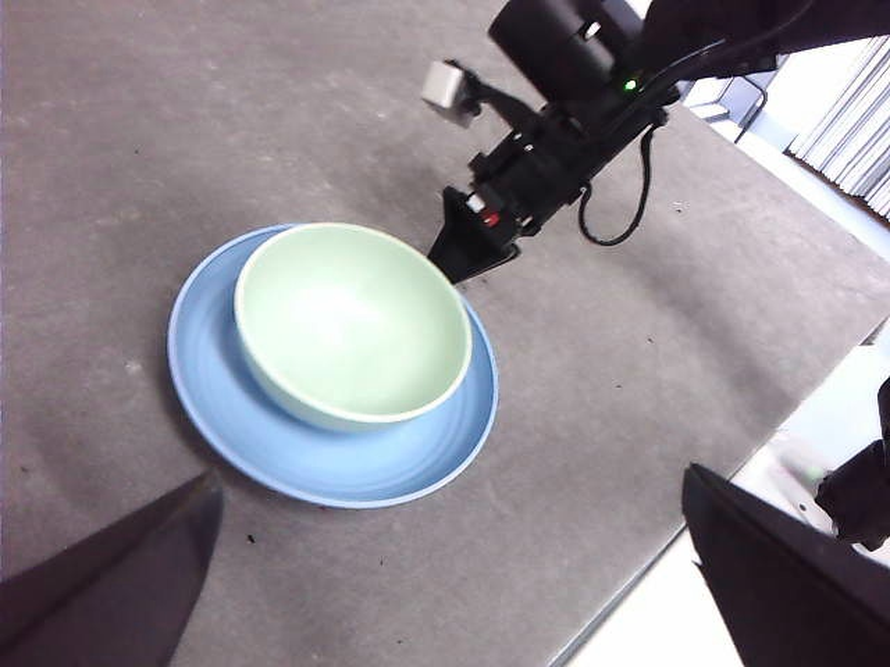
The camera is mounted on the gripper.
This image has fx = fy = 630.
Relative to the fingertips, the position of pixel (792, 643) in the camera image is lower.
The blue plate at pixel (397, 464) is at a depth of 39.2 centimetres.
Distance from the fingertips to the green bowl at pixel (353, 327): 32.0 centimetres.
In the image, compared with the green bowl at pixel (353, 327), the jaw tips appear lower.
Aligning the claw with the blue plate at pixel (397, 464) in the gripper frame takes 3.7 centimetres left and 14.2 centimetres down.
